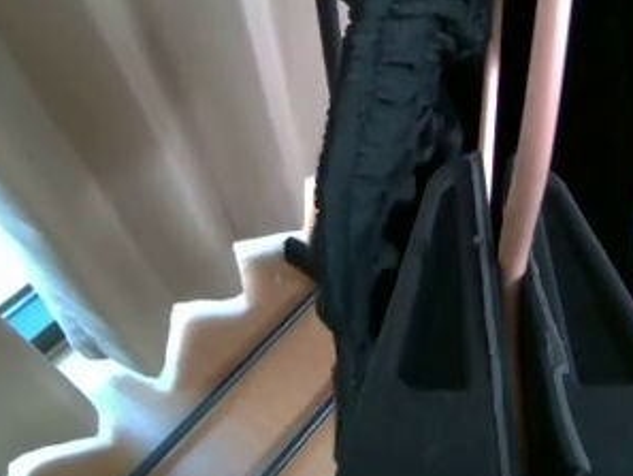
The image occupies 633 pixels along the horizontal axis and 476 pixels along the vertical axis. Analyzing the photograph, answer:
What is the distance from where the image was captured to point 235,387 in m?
1.25

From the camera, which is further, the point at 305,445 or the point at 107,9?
the point at 305,445

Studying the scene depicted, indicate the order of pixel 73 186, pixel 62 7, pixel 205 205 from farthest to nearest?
pixel 205 205 → pixel 73 186 → pixel 62 7

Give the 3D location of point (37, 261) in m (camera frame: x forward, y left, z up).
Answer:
(0.966, 0.348, -0.029)

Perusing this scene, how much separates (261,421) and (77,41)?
676 millimetres

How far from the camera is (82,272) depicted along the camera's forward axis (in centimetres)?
101.8

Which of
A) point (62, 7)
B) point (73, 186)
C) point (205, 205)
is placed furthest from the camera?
point (205, 205)

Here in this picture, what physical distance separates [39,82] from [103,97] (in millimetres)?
73

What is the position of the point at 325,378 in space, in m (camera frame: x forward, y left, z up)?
(1.234, -0.021, -0.244)

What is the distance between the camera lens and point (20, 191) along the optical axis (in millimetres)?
862

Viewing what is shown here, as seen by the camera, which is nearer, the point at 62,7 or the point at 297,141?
the point at 62,7

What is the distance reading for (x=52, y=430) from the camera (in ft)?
3.92

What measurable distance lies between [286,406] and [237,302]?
230mm

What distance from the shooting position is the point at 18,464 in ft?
3.96

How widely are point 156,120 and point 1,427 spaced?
20.65 inches

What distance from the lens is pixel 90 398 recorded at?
1.27 meters

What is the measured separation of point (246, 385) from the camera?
125.5cm

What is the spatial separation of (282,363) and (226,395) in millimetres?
106

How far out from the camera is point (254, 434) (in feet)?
3.95

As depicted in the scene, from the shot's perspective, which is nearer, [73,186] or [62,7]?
[62,7]

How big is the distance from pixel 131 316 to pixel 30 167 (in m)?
0.35

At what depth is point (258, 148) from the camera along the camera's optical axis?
3.773 ft

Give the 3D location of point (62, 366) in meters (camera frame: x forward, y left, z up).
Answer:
(1.265, 0.414, -0.213)
